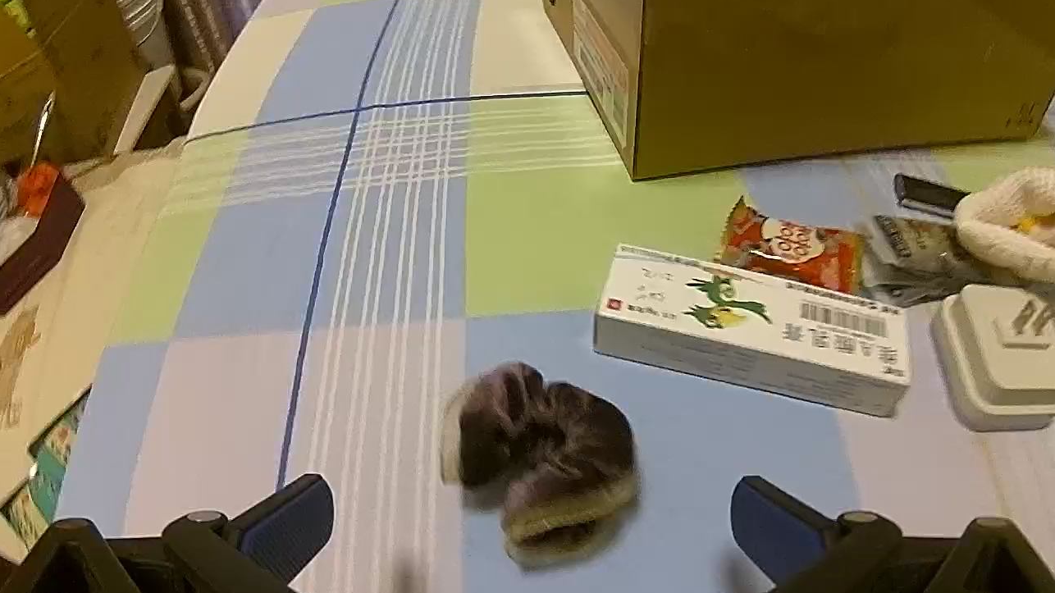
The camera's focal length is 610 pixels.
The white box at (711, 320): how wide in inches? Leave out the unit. 1.7
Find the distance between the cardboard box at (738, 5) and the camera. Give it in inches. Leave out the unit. 8.8
